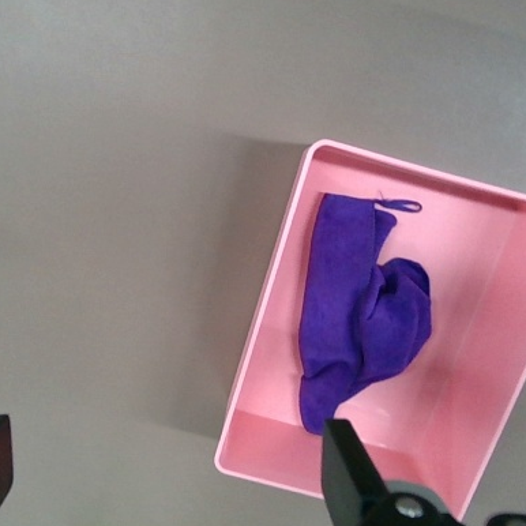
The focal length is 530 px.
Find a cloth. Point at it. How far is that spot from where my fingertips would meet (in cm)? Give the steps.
Where the fingertips would meet: at (173, 429), depth ≈ 16.4 cm
Cloth: at (365, 311), depth ≈ 51.0 cm
Ahead = object depth - fingertip depth = 51.0 - 16.4 = 34.6 cm
Right of the fingertips ≈ 16.4 cm
Down from the fingertips ≈ 1.1 cm
Total distance = sqrt(ahead^2 + right^2 + down^2) = sqrt(34.6^2 + 16.4^2 + 1.1^2) = 38.3 cm
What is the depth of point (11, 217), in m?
0.553
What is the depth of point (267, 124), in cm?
51.5
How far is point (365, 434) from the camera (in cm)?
58.5
